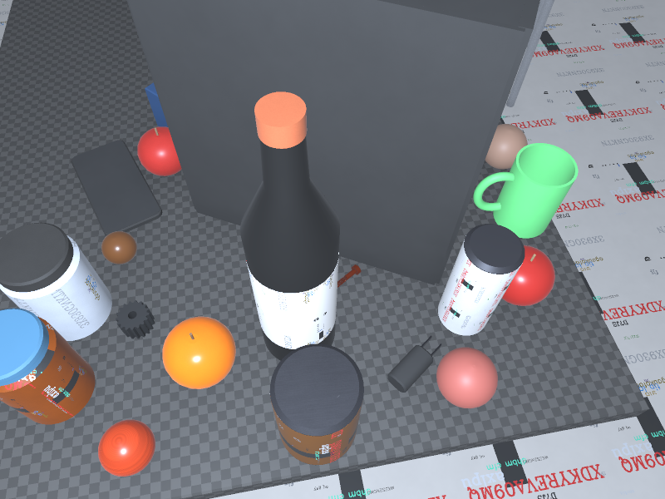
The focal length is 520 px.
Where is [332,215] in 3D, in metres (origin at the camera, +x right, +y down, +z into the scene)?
(0.000, -0.025, 0.389)

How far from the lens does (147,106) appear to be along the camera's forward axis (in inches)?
29.23

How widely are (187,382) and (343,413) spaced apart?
0.164m

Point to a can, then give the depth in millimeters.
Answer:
(480,278), 457 millimeters

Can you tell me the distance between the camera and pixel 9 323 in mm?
427

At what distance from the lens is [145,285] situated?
58.1cm

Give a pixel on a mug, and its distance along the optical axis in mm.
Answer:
[527, 196], 571 mm

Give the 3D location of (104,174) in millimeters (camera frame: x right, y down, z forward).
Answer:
(-287, -95, 660)

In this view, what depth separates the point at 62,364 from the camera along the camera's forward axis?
449 mm

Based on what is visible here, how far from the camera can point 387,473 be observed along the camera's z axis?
1205mm

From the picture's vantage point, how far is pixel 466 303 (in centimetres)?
49.8

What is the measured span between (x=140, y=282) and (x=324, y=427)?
0.299m

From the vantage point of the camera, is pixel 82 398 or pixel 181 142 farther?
pixel 181 142

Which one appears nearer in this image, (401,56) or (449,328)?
(401,56)

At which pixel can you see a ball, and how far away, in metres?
[505, 146], 0.643 metres

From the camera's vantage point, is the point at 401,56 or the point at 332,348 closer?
the point at 401,56

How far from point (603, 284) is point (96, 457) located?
1421 mm

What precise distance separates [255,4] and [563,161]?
1.261ft

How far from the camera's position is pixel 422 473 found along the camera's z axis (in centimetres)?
120.7

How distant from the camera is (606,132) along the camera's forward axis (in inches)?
72.43
